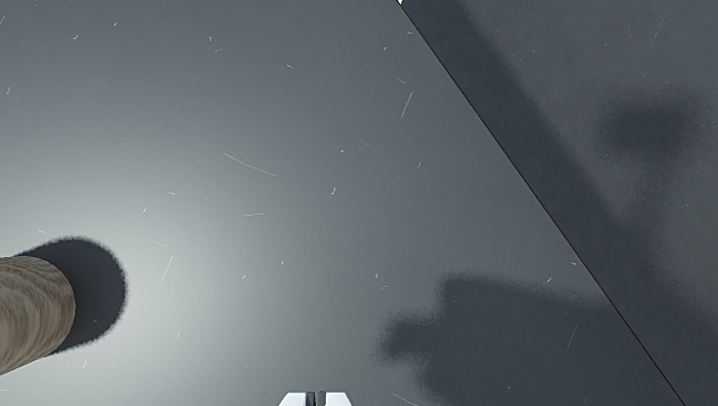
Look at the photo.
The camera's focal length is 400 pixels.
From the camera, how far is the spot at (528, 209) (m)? Approx. 0.242 m.
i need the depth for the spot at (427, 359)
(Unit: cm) Approx. 23.1 cm.
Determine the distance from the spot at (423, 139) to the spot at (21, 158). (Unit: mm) Approx. 232 mm.
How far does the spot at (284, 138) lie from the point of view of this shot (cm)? Approx. 23.5 cm.
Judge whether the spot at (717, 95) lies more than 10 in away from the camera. Yes.
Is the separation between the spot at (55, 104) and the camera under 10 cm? No.
